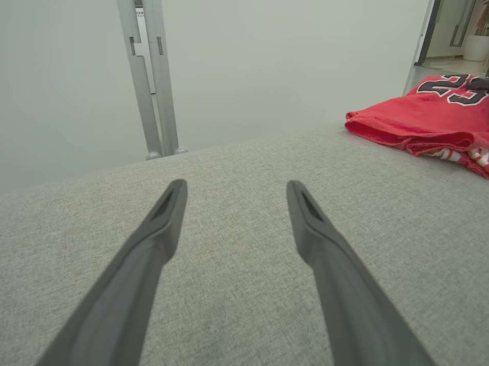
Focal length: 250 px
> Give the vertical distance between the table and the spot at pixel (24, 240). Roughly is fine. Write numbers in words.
Zero centimetres.
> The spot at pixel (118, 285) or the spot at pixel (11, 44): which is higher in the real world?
The spot at pixel (11, 44).
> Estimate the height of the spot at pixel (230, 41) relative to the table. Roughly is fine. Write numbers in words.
Eleven centimetres.
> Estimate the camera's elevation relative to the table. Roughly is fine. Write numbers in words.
Fourteen centimetres.
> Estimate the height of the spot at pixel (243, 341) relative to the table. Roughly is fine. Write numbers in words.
Zero centimetres.
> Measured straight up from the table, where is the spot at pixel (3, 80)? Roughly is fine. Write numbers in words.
Seven centimetres.
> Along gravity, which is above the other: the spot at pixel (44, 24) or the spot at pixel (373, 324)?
The spot at pixel (44, 24).
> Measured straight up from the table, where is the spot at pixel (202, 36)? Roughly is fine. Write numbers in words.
Twelve centimetres.
